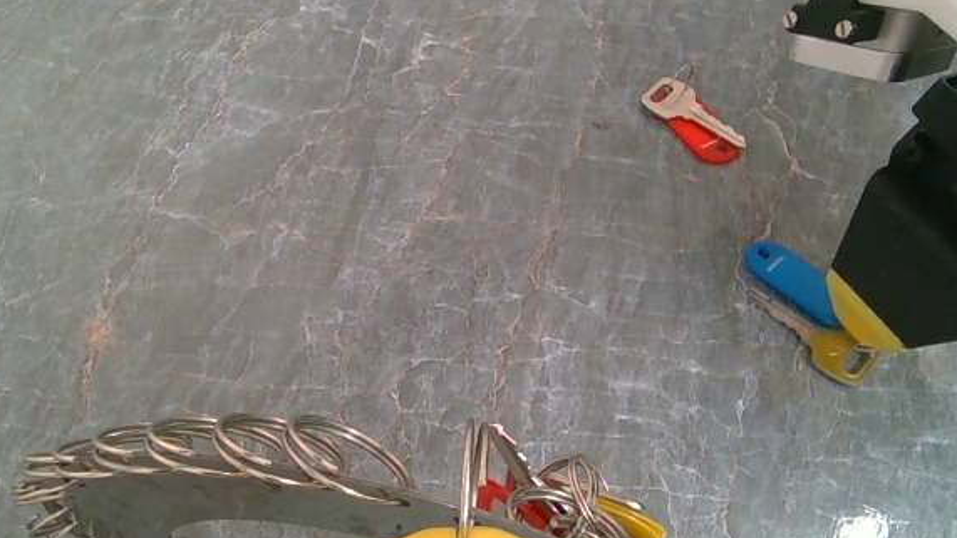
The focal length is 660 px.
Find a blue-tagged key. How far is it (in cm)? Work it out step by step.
Pixel: (775, 265)
Edges: (787, 298), (812, 264)
Apparent size = √((812 − 787)² + (298 − 264)²) = 42 px
Real size ≈ 1.8 cm
Distance = focal length × real size ÷ apparent size = 660 × 1.8 ÷ 42 = 28.3 cm
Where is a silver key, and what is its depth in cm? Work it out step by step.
Pixel: (671, 99)
Edges: (650, 89), (737, 132)
Apparent size = √((737 − 650)² + (132 − 89)²) = 97 px
Real size ≈ 4.6 cm
Distance = focal length × real size ÷ apparent size = 660 × 4.6 ÷ 97 = 31.3 cm
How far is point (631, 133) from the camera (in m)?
0.310
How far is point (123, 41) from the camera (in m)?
0.348
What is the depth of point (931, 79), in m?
0.320
